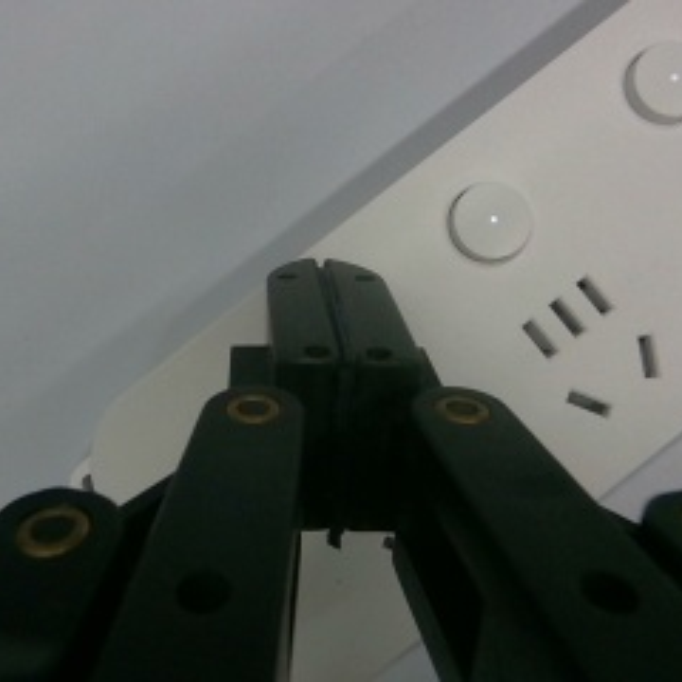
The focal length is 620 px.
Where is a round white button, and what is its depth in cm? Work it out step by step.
Position in the image: (490, 223)
Edges: (450, 223), (529, 223)
Apparent size = 529 − 450 = 79 px
Actual size ≈ 1.4 cm
Distance from the camera = focal length × actual size ÷ apparent size = 620 × 1.4 ÷ 79 = 11.0 cm
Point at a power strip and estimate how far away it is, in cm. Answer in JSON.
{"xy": [583, 271], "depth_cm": 11.1}
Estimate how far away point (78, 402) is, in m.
0.15
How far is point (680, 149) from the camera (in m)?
0.11
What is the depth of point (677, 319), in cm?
11.0
